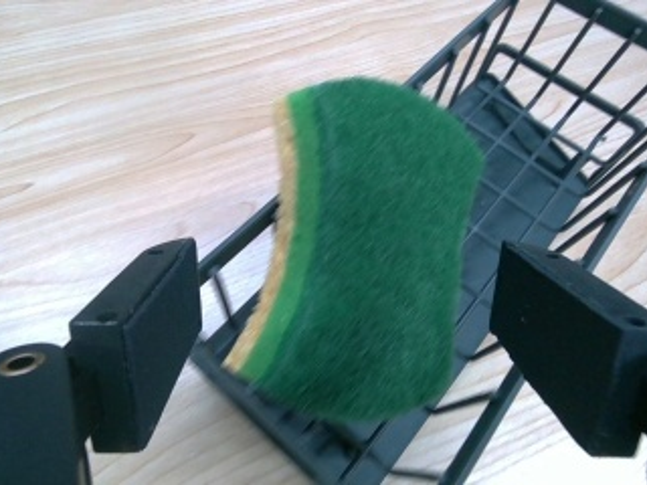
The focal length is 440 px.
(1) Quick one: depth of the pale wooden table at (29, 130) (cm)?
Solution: ~26.2 cm
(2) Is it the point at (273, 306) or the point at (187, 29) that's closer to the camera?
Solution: the point at (273, 306)
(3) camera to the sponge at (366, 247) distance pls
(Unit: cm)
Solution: ~12.3 cm
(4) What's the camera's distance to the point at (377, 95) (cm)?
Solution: ~12.3 cm
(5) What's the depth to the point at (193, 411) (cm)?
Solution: ~20.3 cm
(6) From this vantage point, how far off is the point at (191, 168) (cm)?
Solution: ~26.2 cm
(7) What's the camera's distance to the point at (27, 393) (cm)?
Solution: ~5.5 cm
